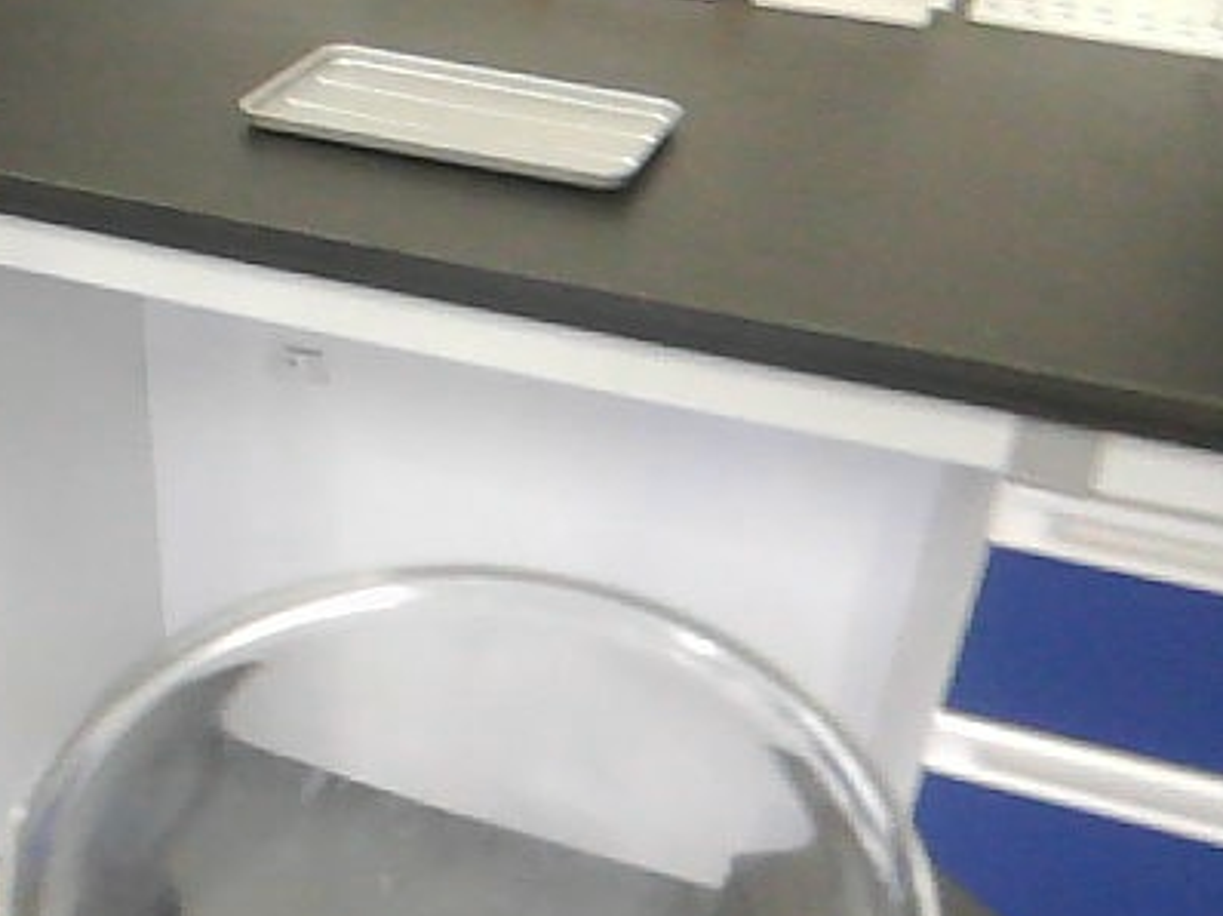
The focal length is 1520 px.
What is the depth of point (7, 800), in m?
1.263
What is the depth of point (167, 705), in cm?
10.7
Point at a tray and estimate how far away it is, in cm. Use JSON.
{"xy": [364, 96], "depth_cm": 93.3}
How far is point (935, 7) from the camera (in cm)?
116.3
